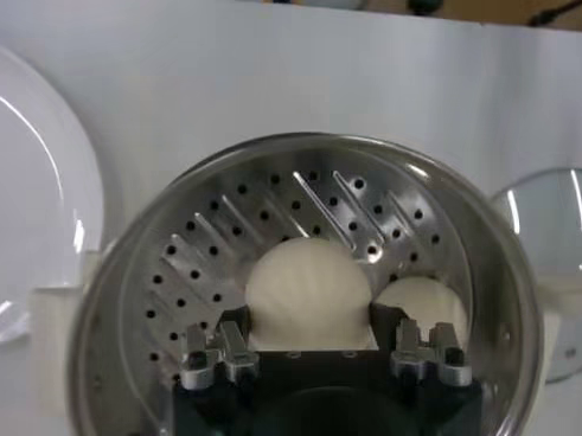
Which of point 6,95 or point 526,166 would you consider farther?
point 526,166

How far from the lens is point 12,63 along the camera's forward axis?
358 millimetres

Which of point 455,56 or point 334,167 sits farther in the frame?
point 455,56

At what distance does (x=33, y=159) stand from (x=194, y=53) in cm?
19.3

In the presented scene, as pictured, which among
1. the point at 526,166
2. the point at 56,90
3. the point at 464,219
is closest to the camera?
the point at 464,219

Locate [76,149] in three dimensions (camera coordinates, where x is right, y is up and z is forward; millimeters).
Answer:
(-208, 66, 380)

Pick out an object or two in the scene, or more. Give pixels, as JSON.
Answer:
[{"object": "baozi", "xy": [307, 290]}]

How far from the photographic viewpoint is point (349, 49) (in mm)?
418

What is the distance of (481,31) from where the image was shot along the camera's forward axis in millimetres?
434

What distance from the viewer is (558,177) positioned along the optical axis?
0.47 metres

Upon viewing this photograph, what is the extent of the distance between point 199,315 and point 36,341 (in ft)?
0.35

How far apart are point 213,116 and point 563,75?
0.41m

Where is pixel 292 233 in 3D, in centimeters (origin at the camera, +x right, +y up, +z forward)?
(0.1, -1.2, 29.5)

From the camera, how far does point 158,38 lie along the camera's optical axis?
1.284ft

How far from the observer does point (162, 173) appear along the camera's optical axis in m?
0.42

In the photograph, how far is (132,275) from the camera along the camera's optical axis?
283 millimetres

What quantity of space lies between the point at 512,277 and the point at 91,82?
410 millimetres

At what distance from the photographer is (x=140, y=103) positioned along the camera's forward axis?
0.40 meters
